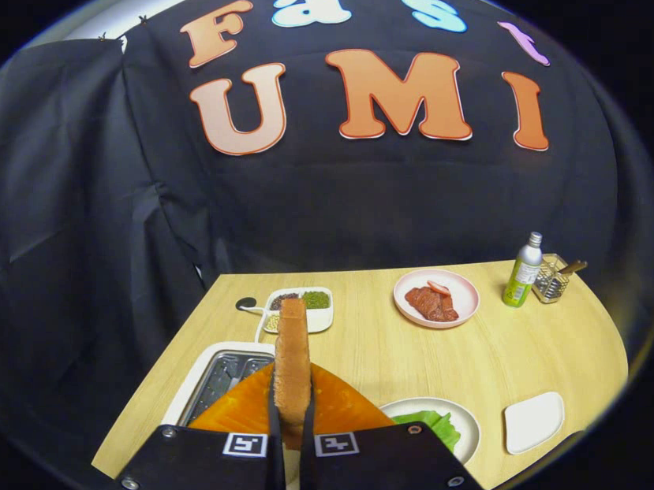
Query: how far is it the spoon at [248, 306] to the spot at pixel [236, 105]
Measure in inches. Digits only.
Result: 25.4
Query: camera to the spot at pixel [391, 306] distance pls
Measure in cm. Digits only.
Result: 55.8
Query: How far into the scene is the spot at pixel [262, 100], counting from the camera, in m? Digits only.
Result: 0.601
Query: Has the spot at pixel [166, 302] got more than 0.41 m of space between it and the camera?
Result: yes
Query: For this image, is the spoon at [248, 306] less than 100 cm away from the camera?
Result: yes
